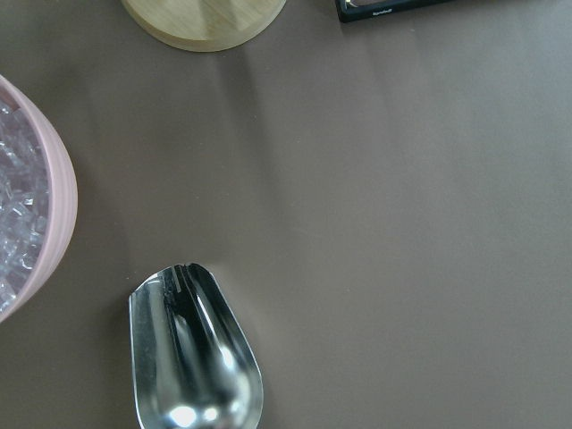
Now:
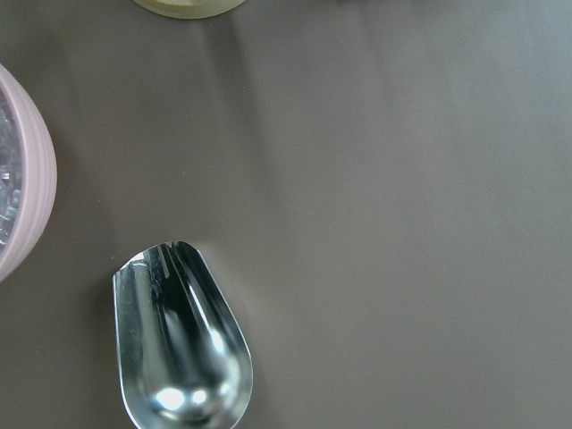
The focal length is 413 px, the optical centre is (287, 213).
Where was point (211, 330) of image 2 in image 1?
[222, 348]
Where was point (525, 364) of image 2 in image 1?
[527, 384]
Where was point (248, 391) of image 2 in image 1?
[258, 409]
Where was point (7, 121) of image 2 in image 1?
[33, 151]
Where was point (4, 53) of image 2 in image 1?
[29, 83]
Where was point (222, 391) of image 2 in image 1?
[233, 409]
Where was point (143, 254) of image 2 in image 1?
[157, 275]
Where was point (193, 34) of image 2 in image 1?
[207, 66]
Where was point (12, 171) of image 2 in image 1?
[36, 198]
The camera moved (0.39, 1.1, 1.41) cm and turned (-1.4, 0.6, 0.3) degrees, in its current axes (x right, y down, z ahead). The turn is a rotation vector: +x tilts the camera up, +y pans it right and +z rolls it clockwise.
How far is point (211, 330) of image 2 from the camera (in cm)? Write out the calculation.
Same point in image 1: (222, 348)
Lens distortion: small
With the camera's turn undone = (222, 348) rotated by (1.4, -0.6, -0.3) degrees = (219, 337)
Parallax in x = 219 - 211 = 8 px, too small to triangulate
Depth by eye ≈ 31.7 cm
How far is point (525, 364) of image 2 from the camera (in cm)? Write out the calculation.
Same point in image 1: (527, 384)
Lens distortion: small
With the camera's turn undone = (527, 384) rotated by (1.4, -0.6, -0.3) degrees = (520, 370)
Parallax in y = 370 - 364 = 6 px, too small to triangulate
Depth by eye ≈ 34.0 cm
